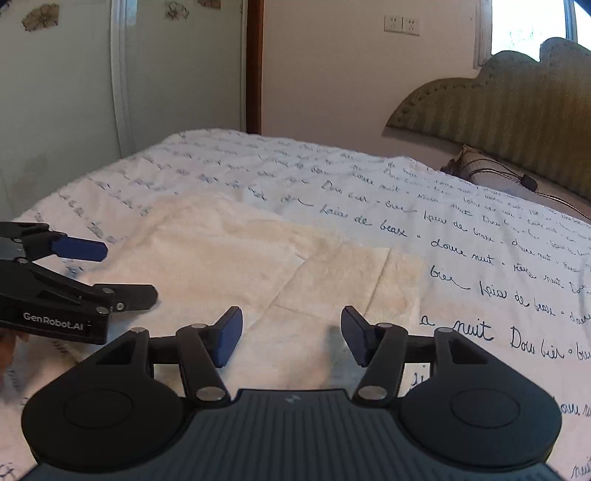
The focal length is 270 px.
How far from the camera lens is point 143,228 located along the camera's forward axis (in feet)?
0.783

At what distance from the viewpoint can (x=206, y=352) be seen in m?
0.077

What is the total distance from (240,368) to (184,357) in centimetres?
8.9

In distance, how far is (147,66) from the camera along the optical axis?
2.488ft

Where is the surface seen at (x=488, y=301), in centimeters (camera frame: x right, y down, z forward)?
(19.9, 5.4, 22.6)

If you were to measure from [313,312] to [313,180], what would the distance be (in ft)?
0.972

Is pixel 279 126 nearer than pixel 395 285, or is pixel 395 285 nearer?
pixel 395 285

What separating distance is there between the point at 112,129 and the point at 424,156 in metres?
1.332

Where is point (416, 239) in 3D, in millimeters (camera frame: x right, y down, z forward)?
(154, -11, 318)

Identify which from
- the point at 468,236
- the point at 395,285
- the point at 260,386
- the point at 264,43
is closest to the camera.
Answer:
the point at 260,386

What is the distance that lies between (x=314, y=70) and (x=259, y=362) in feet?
4.675

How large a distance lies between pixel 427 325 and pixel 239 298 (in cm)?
15.8

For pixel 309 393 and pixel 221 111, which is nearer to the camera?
pixel 309 393

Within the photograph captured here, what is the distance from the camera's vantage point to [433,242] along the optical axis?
0.314 metres

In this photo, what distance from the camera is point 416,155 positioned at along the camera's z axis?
119.9cm

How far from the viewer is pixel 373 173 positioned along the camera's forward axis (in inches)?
18.63

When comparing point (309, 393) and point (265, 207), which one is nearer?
point (309, 393)

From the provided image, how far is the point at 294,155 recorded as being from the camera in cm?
55.2

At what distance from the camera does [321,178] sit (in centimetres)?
44.4

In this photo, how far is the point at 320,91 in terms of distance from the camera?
124.6 cm

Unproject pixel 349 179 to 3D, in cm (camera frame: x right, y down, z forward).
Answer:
(9.4, -11.4, 44.2)

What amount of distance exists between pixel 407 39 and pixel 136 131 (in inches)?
48.21

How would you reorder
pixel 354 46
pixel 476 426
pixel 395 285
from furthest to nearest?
pixel 354 46 → pixel 395 285 → pixel 476 426
